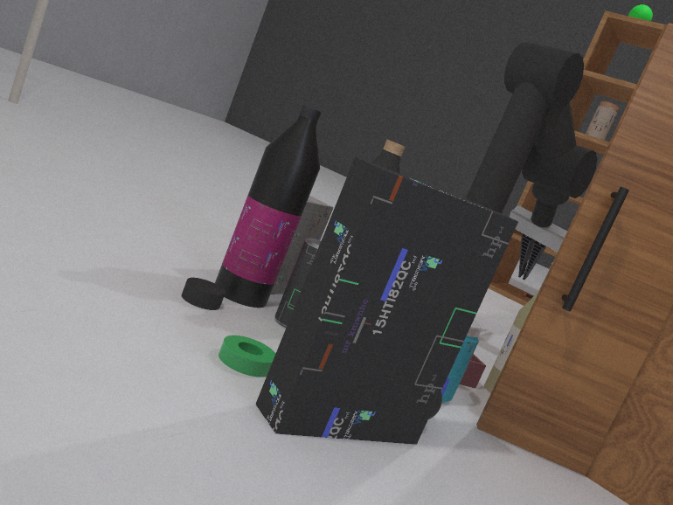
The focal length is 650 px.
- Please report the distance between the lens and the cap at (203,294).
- approximately 35 in
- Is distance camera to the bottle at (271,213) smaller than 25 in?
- nope
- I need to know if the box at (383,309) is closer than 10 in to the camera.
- nope
